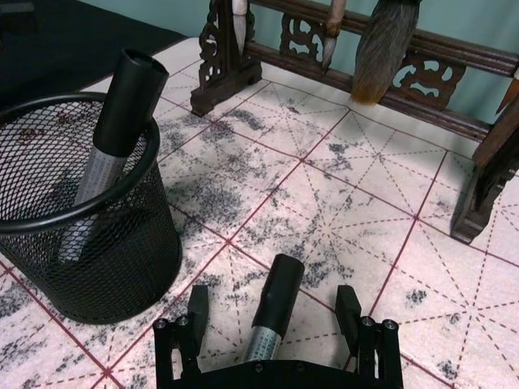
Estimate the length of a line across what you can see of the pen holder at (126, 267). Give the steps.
Actual span ≈ 12.6 cm
Edges: (61, 96), (104, 322)
Apparent span = √((104 − 61)² + (322 − 96)²) = 230 px
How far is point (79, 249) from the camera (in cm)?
13.3
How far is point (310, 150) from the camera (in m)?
0.285
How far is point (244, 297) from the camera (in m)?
0.194
